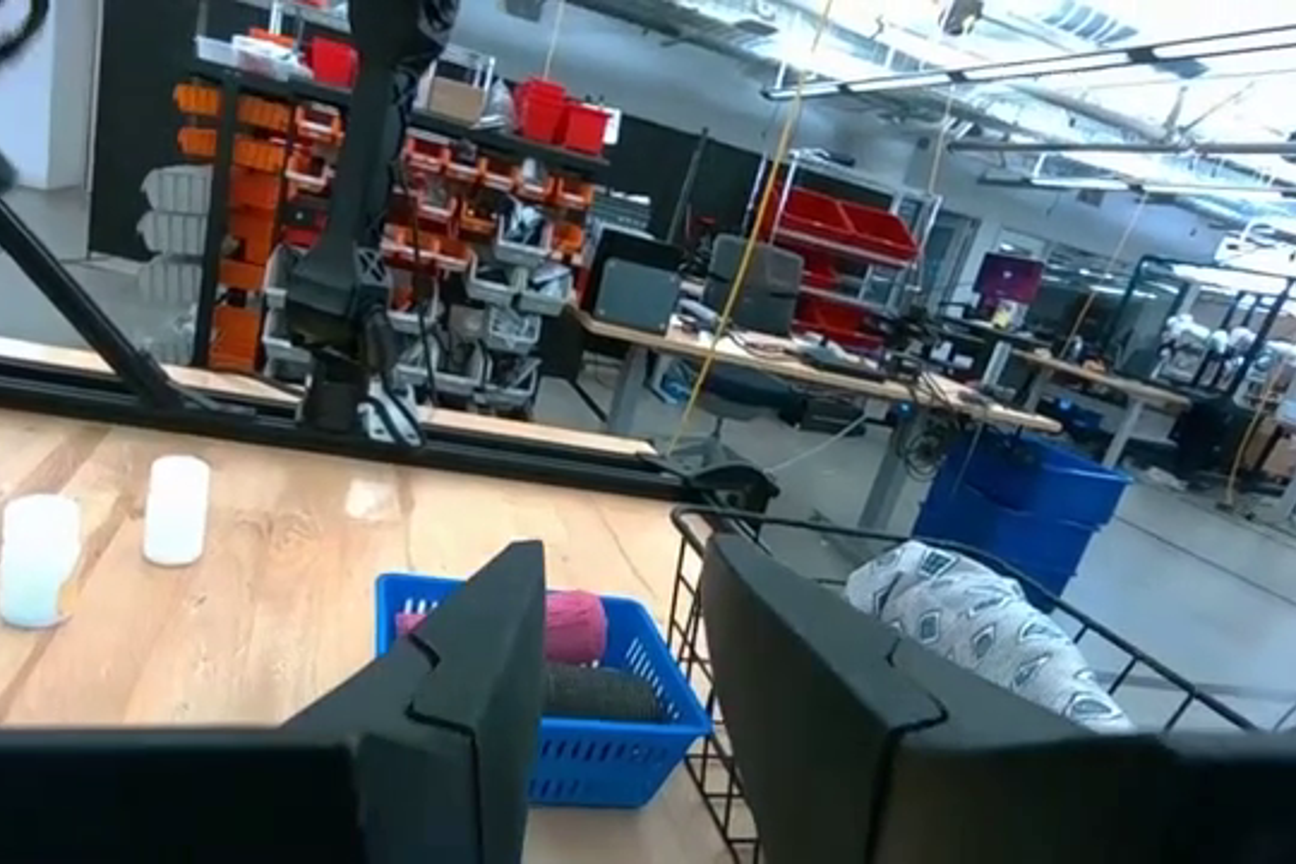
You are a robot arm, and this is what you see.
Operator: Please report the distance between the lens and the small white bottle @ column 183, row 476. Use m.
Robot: 0.466 meters.
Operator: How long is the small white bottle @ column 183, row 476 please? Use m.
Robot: 0.068 meters.
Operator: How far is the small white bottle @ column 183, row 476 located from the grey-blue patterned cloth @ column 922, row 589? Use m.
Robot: 0.429 meters.
